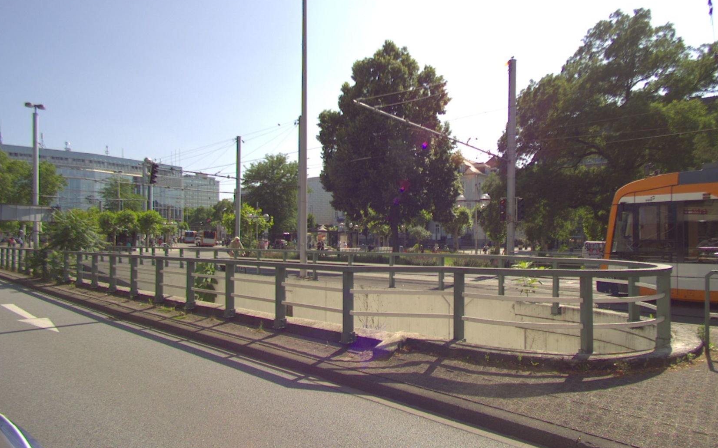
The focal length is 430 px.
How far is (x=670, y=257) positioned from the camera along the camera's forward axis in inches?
399

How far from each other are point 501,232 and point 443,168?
2036 cm

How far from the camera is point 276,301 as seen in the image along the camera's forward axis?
13839mm

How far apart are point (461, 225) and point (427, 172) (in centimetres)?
3077

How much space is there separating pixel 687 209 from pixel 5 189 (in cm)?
10225

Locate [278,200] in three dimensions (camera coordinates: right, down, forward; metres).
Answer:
(-13.00, -3.70, 70.98)

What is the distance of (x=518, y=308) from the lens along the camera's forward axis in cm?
827

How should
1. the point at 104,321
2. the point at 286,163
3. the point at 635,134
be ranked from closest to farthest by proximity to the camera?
the point at 104,321 < the point at 635,134 < the point at 286,163

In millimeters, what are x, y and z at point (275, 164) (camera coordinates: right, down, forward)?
(-13559, -9419, 71411)

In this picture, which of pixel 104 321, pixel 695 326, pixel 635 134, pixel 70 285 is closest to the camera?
pixel 695 326

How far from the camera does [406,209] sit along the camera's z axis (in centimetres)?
2855

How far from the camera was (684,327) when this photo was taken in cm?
721

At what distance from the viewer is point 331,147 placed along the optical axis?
32.1m

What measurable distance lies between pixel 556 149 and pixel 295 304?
26.9 meters

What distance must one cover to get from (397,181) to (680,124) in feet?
57.2

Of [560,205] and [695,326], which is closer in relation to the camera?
[695,326]

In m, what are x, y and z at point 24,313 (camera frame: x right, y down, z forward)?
(-7.78, 2.03, 10.33)

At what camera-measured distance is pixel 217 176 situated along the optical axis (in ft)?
85.7

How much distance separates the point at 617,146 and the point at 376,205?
17120 millimetres

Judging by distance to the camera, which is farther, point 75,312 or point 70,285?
point 70,285

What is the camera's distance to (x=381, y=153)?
92.7 ft

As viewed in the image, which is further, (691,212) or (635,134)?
(635,134)

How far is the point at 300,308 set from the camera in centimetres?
1307
